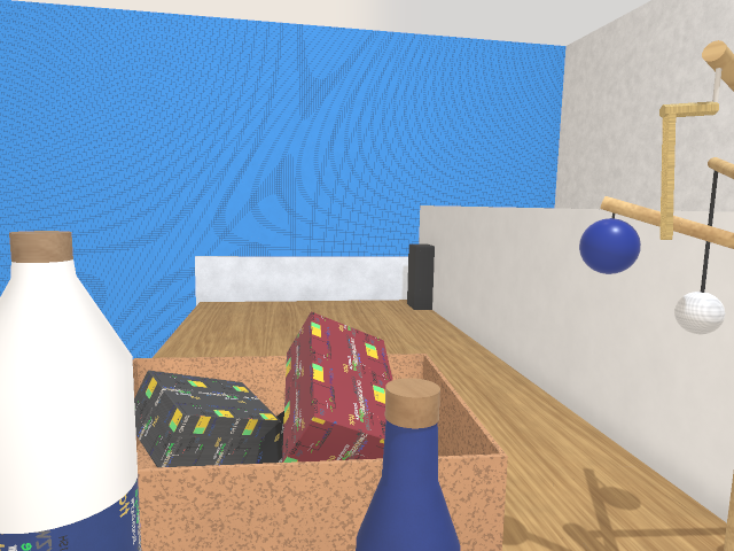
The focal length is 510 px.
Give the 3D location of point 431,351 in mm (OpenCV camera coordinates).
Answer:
(148, 174, 1157)

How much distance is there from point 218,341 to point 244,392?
2.078 feet

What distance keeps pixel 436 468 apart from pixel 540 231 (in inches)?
29.12

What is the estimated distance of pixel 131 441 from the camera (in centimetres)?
31.0

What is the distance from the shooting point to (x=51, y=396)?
0.26 m

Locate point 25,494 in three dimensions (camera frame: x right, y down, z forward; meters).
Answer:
(-0.178, 0.114, 0.265)

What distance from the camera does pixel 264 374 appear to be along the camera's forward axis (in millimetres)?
699

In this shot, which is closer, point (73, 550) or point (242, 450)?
point (73, 550)

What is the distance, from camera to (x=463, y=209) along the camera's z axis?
133.6 cm

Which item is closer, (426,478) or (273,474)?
(426,478)

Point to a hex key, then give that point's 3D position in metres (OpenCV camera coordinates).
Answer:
(670, 153), at (0.147, -0.059, 0.246)

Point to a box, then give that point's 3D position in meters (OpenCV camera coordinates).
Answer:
(200, 420), at (-0.165, 0.143, 0.500)

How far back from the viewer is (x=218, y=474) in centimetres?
40.5

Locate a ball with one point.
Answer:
(700, 312)

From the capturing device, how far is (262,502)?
16.23 inches

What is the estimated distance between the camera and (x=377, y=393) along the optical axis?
0.50 m

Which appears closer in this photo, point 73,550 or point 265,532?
point 73,550

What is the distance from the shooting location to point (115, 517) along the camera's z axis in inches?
11.68

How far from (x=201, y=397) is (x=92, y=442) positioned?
10.28 inches

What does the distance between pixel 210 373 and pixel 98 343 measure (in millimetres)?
417
